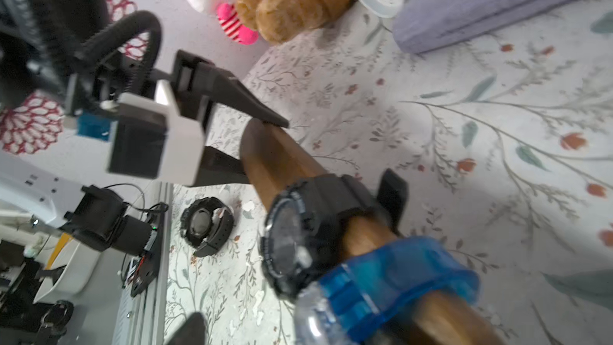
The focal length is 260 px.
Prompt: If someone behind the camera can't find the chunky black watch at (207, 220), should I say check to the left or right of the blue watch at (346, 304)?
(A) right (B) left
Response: (B) left

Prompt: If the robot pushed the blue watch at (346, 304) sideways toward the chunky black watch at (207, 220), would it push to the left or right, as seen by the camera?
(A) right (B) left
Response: (B) left

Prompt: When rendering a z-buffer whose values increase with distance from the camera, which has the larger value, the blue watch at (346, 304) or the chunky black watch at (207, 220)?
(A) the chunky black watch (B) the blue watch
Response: (A) the chunky black watch

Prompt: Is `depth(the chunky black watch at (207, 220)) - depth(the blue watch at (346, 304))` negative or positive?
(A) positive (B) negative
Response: (A) positive

